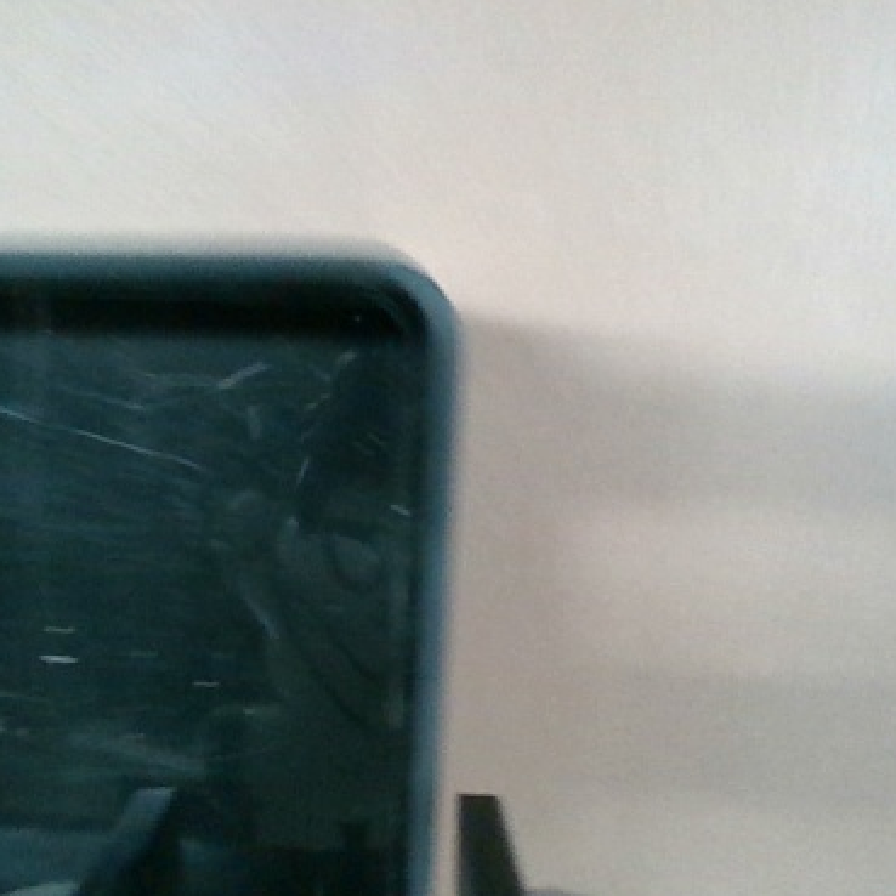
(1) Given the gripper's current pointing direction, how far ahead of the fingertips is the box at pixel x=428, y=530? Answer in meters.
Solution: 0.080 m
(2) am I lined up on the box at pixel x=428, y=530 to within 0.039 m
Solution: No
